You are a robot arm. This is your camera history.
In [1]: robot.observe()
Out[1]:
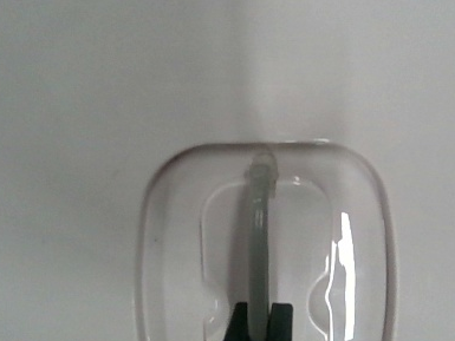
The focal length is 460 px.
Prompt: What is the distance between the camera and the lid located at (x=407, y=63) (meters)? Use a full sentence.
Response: From where the picture was taken, the lid located at (x=407, y=63) is about 0.149 metres away.

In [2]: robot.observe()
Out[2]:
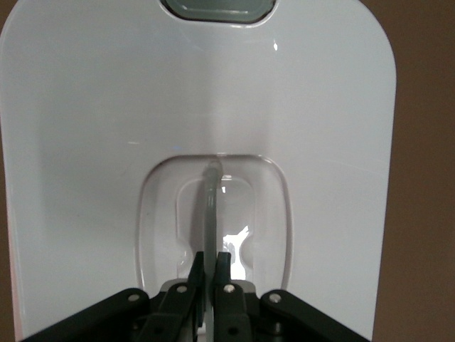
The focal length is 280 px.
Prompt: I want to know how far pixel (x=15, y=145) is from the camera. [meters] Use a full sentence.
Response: In this image, the depth of pixel (x=15, y=145) is roughly 0.145 metres.

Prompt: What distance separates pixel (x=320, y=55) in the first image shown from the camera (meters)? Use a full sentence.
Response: The distance from the camera to pixel (x=320, y=55) in the first image shown is 0.149 metres.

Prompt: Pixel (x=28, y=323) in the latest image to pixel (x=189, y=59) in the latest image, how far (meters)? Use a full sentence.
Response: The 3D distance between pixel (x=28, y=323) in the latest image and pixel (x=189, y=59) in the latest image comes to 0.181 metres.

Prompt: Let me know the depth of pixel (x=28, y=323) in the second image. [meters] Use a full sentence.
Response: The estimated depth of pixel (x=28, y=323) in the second image from the camera is 0.164 metres.

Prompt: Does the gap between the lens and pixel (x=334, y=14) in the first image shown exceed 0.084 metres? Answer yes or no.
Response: Yes.

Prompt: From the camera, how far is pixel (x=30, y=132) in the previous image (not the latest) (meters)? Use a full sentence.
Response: The estimated depth of pixel (x=30, y=132) in the previous image (not the latest) from the camera is 0.159 metres.

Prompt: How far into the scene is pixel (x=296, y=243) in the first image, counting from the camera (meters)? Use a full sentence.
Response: Pixel (x=296, y=243) in the first image appears at a camera distance of 0.160 metres.

